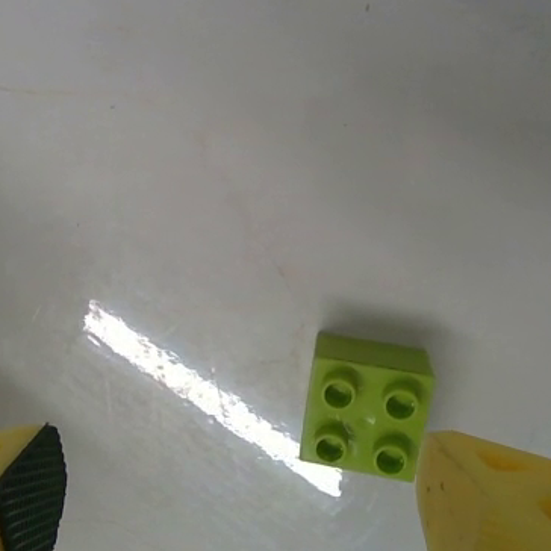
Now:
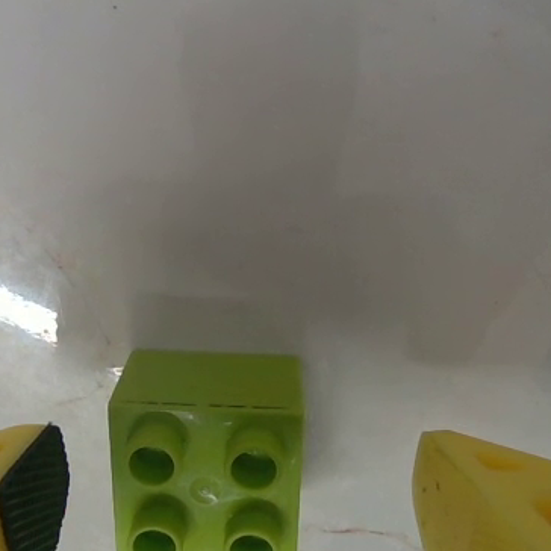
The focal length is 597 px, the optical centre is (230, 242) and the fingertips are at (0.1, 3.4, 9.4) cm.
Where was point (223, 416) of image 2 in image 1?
[385, 373]
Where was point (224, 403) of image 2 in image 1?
[385, 366]
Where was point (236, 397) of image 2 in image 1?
[393, 364]
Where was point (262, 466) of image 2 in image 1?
[405, 406]
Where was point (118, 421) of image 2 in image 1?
[319, 367]
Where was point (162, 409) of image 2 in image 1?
[347, 364]
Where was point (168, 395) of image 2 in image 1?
[350, 357]
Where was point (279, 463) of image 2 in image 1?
[415, 406]
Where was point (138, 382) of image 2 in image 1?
[328, 348]
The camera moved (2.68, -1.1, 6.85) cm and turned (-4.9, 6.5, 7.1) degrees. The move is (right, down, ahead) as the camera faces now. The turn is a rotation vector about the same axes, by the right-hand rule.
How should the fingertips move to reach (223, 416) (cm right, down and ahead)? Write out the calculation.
Same point in image 1: (385, 373)
Lens distortion: small
Without the rotation = (385, 373) rotated by (4.9, -6.5, -7.1) degrees = (324, 303)
Parallax in y = 303 - 416 = -113 px
Pixels from centre = 303 - 242 = 61 px
Depth = (focal length · move down - pixels from centre · move ahead) / parallax = (597 · (-1.1) - 61 · 6.85) / (-113) = (-656.7 - 417.85) / (-113) = -1074.55 / (-113) = 9.5 cm
Right of the camera = (x - centre x) · depth / focal length = (223 - 230) · 9.5 / 597 = -0.1 cm
Down from the camera = (y - centre y) · depth / focal length = (416 - 242) · 9.5 / 597 = 2.8 cm
From the fingertips = (right, down, depth) - fingertips = (-0.1, 2.8, 9.5) - (0.1, 3.4, 9.4) = (-0.2, -0.6, 0.1) cm
Would the fingertips close on that exact spot? yes
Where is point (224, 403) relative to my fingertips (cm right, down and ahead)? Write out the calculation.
Same point in image 1: (385, 366)
Lens distortion: small
Without the rotation = (385, 366) rotated by (4.9, -6.5, -7.1) degrees = (324, 296)
Parallax in y = 296 - 403 = -107 px
Pixels from centre = 296 - 242 = 54 px
Depth = (focal length · move down - pixels from centre · move ahead) / parallax = (597 · (-1.1) - 54 · 6.85) / (-107) = (-656.7 - 369.9) / (-107) = -1026.6 / (-107) = 9.6 cm
Right of the camera = (x - centre x) · depth / focal length = (224 - 230) · 9.6 / 597 = -0.1 cm
Down from the camera = (y - centre y) · depth / focal length = (403 - 242) · 9.6 / 597 = 2.6 cm
From the fingertips = (right, down, depth) - fingertips = (-0.1, 2.6, 9.6) - (0.1, 3.4, 9.4) = (-0.2, -0.8, 0.2) cm
Would the fingertips close on that exact spot? maybe
